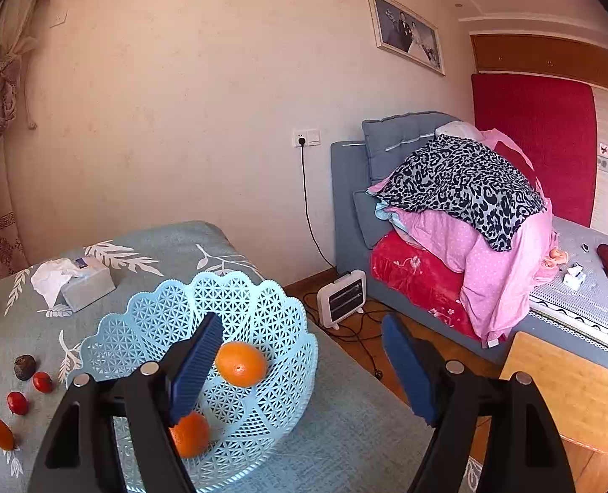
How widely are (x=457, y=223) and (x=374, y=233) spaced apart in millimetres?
517

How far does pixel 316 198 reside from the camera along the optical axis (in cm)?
149.0

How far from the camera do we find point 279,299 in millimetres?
217

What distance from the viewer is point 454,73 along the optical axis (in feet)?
6.748

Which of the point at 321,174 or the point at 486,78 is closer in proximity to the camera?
the point at 321,174

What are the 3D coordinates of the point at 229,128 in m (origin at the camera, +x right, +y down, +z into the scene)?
(-0.347, -0.552, 1.090)

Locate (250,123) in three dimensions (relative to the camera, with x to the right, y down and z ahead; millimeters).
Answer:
(-258, -598, 1138)

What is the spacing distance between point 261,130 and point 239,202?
37.7 centimetres

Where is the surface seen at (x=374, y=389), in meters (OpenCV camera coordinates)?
(0.056, 0.114, 0.179)

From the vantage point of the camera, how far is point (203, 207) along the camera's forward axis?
113.3 centimetres

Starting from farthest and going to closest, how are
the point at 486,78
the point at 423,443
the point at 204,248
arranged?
1. the point at 486,78
2. the point at 204,248
3. the point at 423,443

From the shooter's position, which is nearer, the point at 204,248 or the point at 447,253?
the point at 204,248

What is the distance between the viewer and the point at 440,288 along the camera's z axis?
1045 mm

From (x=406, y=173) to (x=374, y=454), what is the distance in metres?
1.400

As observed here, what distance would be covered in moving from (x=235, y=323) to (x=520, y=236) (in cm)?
99.6

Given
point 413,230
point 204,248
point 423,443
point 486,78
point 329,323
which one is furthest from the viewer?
point 486,78

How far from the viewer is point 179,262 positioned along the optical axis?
41.9 centimetres

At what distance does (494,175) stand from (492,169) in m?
0.084

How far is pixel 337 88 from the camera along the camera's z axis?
1.340 m

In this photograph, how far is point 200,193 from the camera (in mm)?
1108

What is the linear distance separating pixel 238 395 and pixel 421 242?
116.0 centimetres

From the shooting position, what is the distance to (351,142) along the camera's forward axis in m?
1.443

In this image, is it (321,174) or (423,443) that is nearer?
(423,443)
